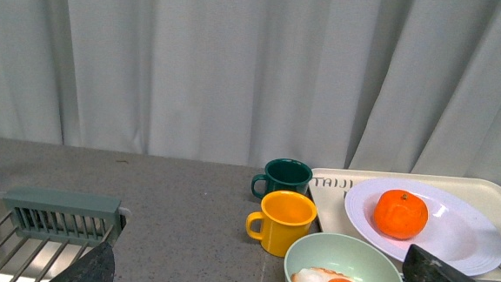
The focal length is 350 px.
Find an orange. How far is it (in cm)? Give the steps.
Location: (401, 214)
Edge pixels: (390, 236), (411, 194)
Apparent size = sqrt((411 - 390)^2 + (236 - 194)^2) = 47 px
Physical size: about 7.1 cm
Depth = focal length * physical size / apparent size = 350 * 7.1 / 47 = 52.9 cm
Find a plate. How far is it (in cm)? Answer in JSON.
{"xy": [459, 234], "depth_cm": 54.8}
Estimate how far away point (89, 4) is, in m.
0.555
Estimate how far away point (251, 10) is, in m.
0.538
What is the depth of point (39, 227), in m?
0.599
